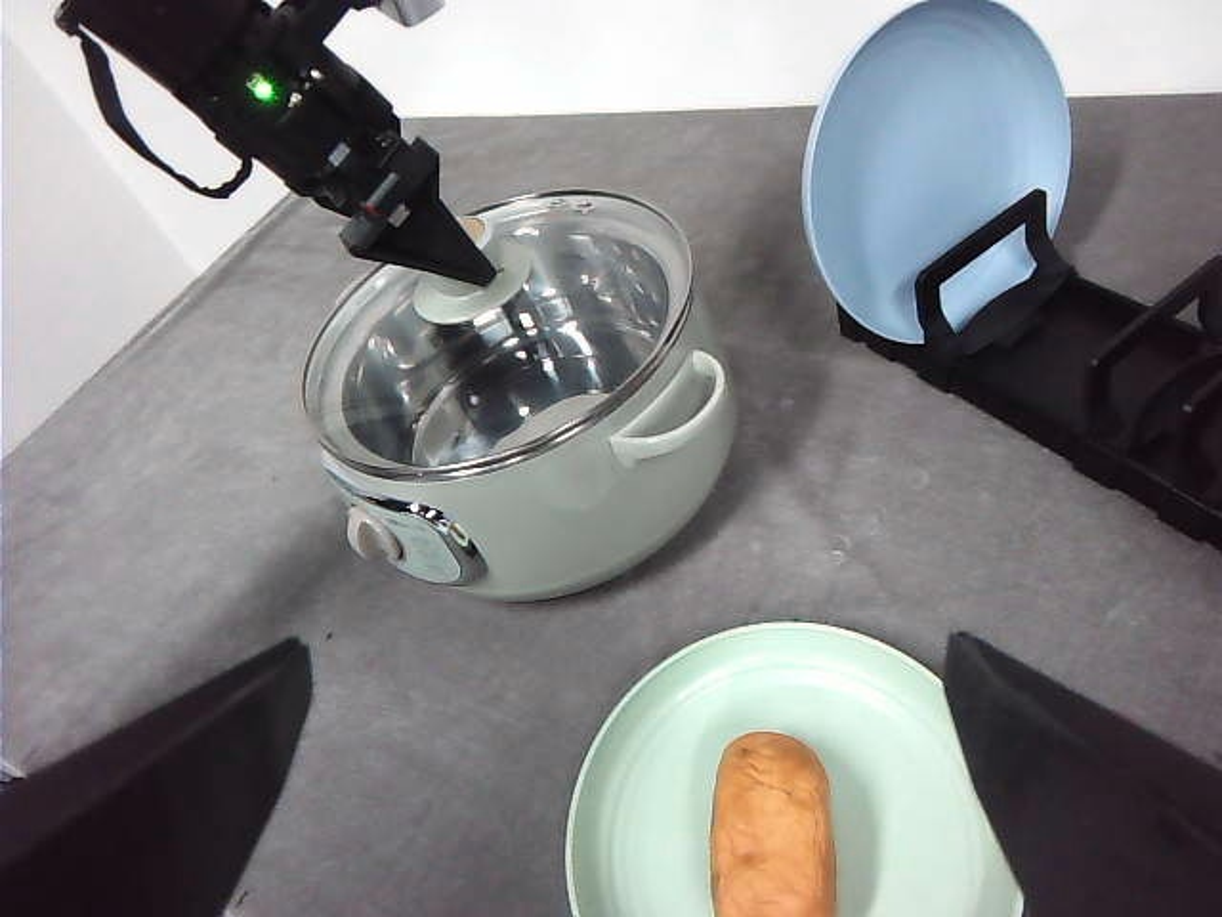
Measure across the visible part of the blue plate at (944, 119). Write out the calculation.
Physical span: about 18.9 cm
Edges: (815, 256), (1049, 57)
Span in pixels = sqrt((1049 - 815)^2 + (256 - 57)^2) = 307 px
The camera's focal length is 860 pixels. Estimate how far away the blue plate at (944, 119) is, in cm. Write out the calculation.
Depth = focal length * physical span / span in pixels = 860 * 18.9 / 307 = 52.9 cm
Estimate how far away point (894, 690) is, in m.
0.421
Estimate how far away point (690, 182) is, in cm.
79.9
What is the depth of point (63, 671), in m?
0.613
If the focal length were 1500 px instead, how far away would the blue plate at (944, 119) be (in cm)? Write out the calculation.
Depth = focal length * physical span / span in pixels = 1500 * 18.9 / 307 = 92.3 cm
